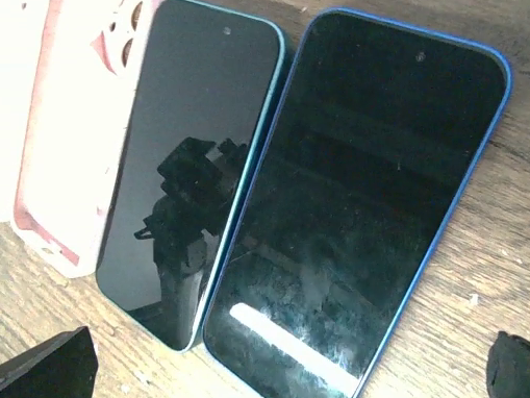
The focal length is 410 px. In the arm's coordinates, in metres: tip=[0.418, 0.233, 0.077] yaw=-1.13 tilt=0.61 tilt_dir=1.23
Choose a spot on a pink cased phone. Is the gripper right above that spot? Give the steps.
Pink cased phone: pixel (98, 26)
Where the gripper would land: (363, 311)
Offset right in the picture ≈ -0.136 m
Offset up in the picture ≈ 0.126 m
Picture right, in the arm's axes = (cos(yaw), sin(yaw)) = (cos(-1.13), sin(-1.13)) = (0.427, -0.904)
Picture up, in the arm's axes = (-sin(yaw), cos(yaw)) = (0.904, 0.427)
Move = offset right × picture right + offset up × picture up = -0.136 × (0.427, -0.904) + 0.126 × (0.904, 0.427) = (0.056, 0.177) m
New position = tip + move = (0.418, 0.233) + (0.056, 0.177) = (0.474, 0.410) m
Length of the move = √(0.056² + 0.177²) = 0.186 m
Lined up (within 0.02 m)? 0.186 ≥ 0.02, so no
